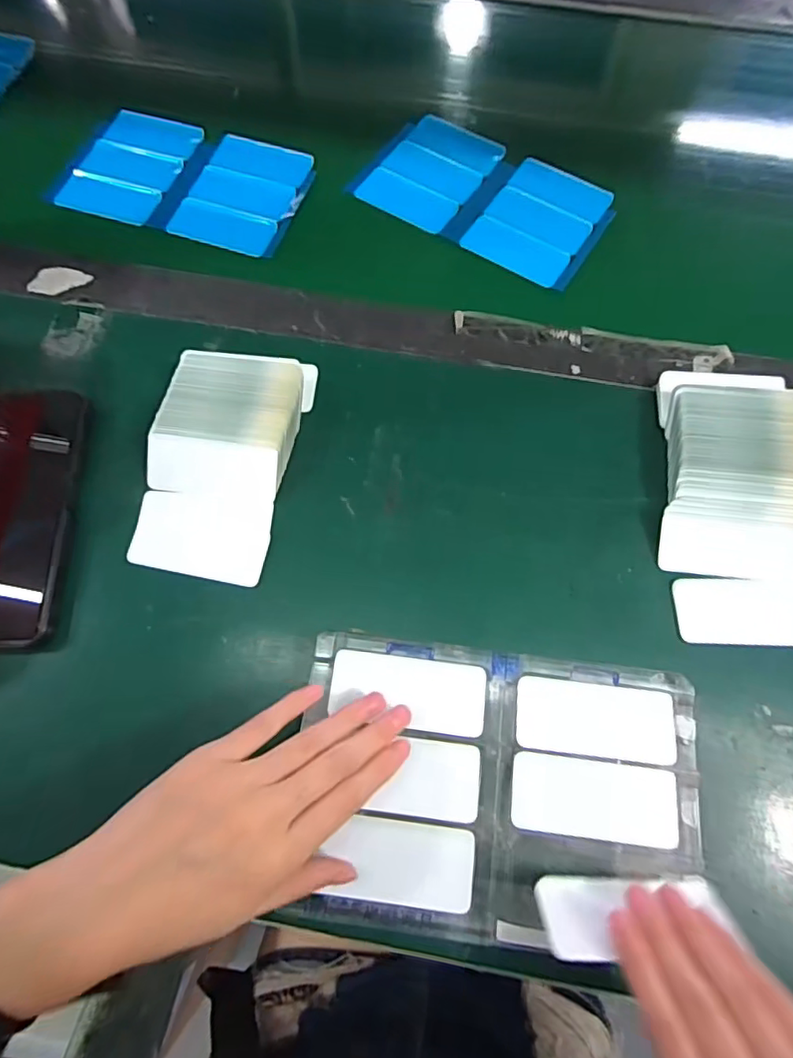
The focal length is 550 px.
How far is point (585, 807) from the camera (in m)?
0.286
